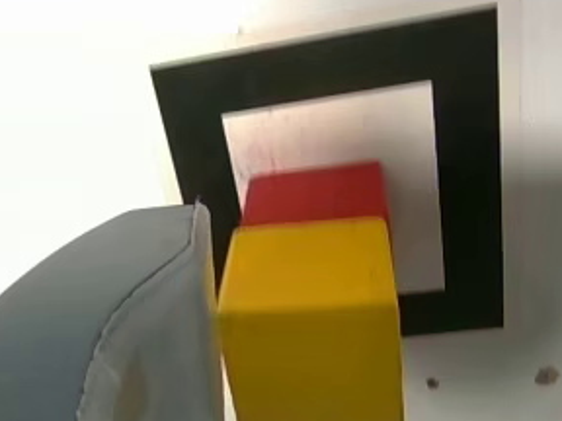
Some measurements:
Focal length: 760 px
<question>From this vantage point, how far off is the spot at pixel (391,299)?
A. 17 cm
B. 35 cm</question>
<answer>A</answer>
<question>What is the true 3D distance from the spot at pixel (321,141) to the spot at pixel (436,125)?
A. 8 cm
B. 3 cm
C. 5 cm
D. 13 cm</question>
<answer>B</answer>
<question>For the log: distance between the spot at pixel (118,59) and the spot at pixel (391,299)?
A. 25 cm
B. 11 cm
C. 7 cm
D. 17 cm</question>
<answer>B</answer>
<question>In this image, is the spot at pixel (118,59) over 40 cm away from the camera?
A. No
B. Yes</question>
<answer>A</answer>
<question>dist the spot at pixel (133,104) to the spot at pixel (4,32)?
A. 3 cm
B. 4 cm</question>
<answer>B</answer>
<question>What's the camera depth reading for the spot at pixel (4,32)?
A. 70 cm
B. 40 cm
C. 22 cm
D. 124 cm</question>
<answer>C</answer>
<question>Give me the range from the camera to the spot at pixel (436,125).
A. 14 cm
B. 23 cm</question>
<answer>B</answer>
